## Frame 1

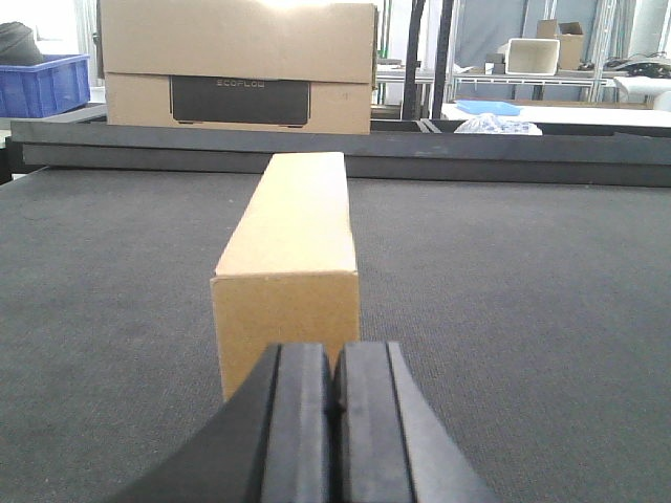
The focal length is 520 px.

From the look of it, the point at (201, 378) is 36.9 cm from the camera.
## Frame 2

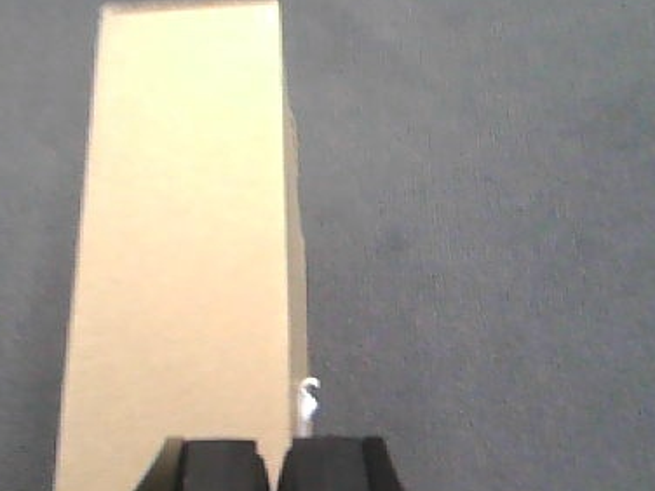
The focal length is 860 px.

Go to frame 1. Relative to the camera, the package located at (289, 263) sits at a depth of 18.6 cm.
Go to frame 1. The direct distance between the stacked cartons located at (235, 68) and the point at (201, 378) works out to 64.9 cm.
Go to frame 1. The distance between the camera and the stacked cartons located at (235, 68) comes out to 89.0 cm.
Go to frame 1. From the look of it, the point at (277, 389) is 9.4 cm from the camera.
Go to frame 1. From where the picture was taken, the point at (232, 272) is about 17.9 cm away.
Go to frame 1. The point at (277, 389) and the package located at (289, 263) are 9.3 cm apart.
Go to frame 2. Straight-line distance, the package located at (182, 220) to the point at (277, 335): 4.1 cm.
